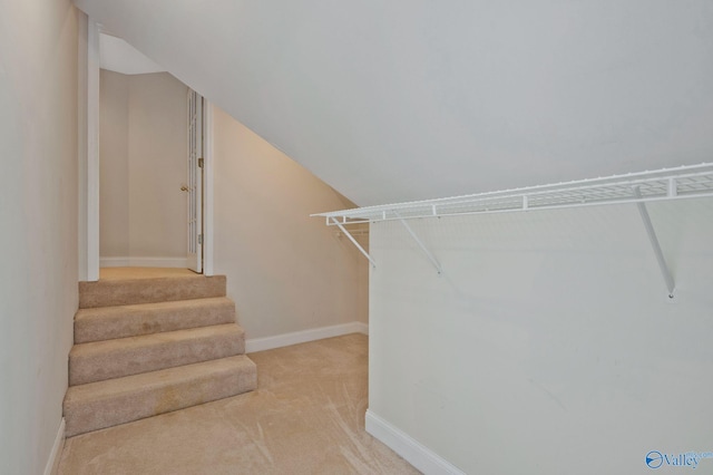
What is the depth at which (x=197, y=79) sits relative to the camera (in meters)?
1.94

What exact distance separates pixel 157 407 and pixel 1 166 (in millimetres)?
1676

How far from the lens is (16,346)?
3.80 ft

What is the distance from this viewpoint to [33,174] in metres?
1.38

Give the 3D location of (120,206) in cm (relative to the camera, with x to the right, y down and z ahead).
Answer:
(-254, -33, 400)

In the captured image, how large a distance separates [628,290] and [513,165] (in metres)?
0.47

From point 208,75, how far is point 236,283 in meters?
1.96

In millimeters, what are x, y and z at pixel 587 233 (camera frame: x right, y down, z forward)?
(703, -12, 1130)

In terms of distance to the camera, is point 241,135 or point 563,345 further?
point 241,135

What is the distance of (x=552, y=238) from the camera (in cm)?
122

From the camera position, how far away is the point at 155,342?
2441 mm

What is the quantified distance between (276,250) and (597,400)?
291 centimetres

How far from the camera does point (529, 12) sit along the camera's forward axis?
0.77 metres

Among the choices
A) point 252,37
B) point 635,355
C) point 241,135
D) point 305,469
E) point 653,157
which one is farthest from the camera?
point 241,135

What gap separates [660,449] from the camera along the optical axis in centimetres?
98

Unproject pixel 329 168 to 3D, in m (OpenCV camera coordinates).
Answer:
(-0.13, -0.32, 1.76)

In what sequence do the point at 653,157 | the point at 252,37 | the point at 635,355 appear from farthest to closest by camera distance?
1. the point at 252,37
2. the point at 635,355
3. the point at 653,157

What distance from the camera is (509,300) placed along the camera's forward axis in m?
1.34

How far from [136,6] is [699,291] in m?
2.50

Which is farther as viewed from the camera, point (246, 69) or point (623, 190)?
point (246, 69)

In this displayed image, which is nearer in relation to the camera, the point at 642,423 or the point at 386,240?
the point at 642,423

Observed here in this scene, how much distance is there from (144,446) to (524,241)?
2034 mm

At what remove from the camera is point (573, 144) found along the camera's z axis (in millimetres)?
940
